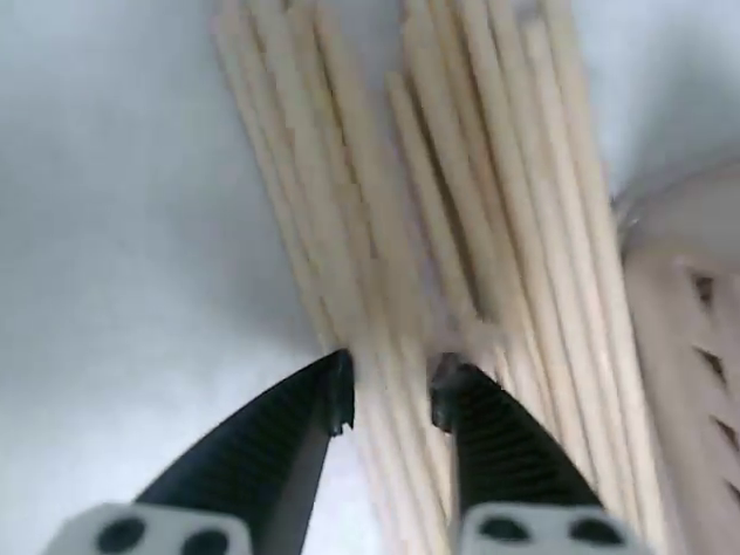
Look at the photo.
The point at <137, 171>: less than 31cm from camera? True or false?
Answer: true
distance camera the point at <109, 226>
(in centimeters) Digits only.
Answer: 13
Find the depth of the point at <342, 514>. (in centimeters) Digits only.
Answer: 16
Distance between the point at <19, 296> and the point at <134, 57> please
(in centimeters) Digits only.
Answer: 6
camera to the point at <52, 310> distance pls
(in centimeters) Digits only.
Answer: 13
